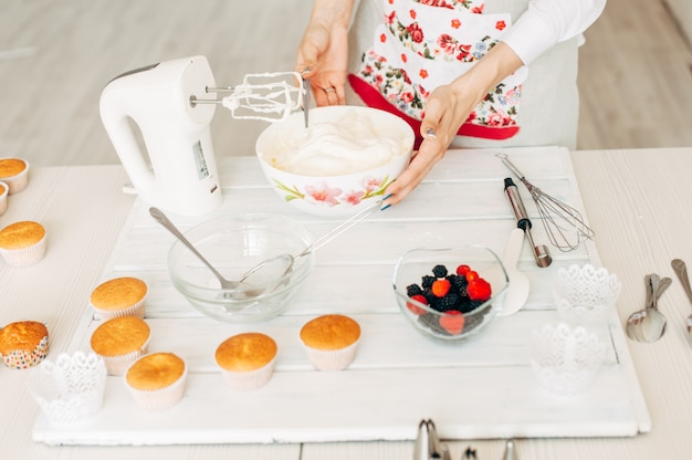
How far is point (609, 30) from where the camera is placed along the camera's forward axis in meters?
4.11

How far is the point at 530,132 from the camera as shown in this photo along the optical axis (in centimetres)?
174

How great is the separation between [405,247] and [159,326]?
17.3 inches

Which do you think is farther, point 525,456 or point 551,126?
point 551,126

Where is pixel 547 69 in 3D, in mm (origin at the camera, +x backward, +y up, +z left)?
(-1698, 343, -430)

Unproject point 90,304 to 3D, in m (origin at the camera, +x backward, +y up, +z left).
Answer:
(-1.30, -0.12, 0.42)

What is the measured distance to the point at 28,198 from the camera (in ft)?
5.42

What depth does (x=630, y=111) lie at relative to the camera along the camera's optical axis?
11.2 feet

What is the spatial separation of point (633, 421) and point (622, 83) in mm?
2893

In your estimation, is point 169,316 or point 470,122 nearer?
point 169,316

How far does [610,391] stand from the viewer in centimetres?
108

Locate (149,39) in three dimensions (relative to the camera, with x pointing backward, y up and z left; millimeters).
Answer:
(-4137, 990, 1019)

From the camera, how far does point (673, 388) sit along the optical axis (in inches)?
44.0

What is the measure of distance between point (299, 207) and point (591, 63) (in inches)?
109

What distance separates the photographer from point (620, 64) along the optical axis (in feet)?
12.4

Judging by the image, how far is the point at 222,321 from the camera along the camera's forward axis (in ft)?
4.04

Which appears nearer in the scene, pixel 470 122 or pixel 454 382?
pixel 454 382

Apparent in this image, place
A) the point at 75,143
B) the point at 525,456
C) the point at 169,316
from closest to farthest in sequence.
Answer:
the point at 525,456
the point at 169,316
the point at 75,143

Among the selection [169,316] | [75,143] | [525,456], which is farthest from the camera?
[75,143]

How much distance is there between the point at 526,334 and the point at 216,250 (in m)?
0.55

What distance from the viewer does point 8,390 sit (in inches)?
46.4

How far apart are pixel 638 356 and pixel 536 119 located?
701mm

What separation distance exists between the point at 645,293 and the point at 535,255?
0.18 metres
